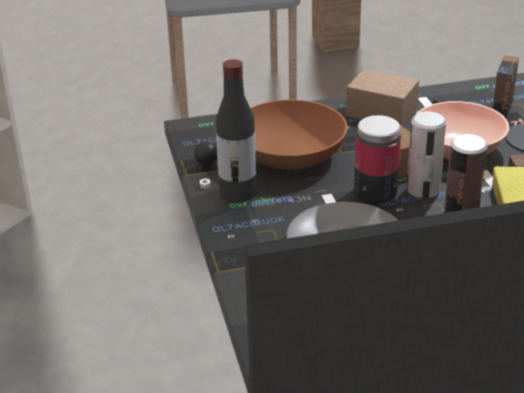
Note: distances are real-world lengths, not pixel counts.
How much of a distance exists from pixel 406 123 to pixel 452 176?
12.81 inches

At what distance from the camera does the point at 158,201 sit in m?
2.965

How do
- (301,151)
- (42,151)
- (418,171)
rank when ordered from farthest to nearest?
(42,151), (301,151), (418,171)

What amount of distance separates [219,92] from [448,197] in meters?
2.201

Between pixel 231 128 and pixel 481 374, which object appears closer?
pixel 481 374

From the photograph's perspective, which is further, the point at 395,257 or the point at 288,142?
the point at 288,142

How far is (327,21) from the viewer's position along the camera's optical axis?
3.763 metres

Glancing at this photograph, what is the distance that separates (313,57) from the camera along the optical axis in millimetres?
3803

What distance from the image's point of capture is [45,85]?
3.648 metres

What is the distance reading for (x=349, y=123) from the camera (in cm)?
173.9

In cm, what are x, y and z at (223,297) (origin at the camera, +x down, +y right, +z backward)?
(14.1, -5.4, -133.3)

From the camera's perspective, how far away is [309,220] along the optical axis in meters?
1.461

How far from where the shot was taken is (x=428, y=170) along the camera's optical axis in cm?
149.3

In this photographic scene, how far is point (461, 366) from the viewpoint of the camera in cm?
115.9

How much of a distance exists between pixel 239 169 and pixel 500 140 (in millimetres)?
440

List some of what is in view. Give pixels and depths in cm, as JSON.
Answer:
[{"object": "bottle", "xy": [236, 138], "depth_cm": 146.4}, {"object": "can", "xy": [465, 173], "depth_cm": 140.9}]

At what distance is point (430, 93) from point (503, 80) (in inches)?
6.46

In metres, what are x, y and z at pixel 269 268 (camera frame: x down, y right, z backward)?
(0.076, 0.008, -1.007)
